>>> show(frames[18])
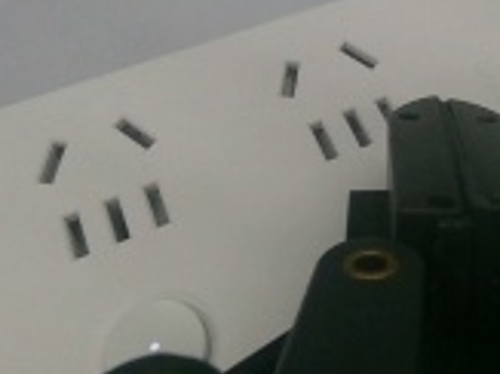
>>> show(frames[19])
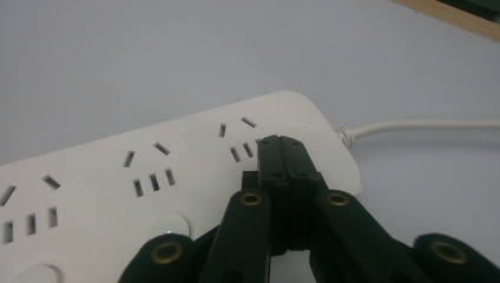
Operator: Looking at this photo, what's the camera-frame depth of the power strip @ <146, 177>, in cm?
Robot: 10.7 centimetres
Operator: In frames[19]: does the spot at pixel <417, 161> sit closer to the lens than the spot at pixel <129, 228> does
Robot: no
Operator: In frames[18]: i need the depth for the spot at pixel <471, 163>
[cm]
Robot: 8.0 centimetres
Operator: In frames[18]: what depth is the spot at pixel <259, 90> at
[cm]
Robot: 12.2 centimetres
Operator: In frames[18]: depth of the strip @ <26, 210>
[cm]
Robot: 11.7 centimetres
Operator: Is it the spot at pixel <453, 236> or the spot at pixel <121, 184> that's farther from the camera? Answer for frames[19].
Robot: the spot at pixel <453, 236>
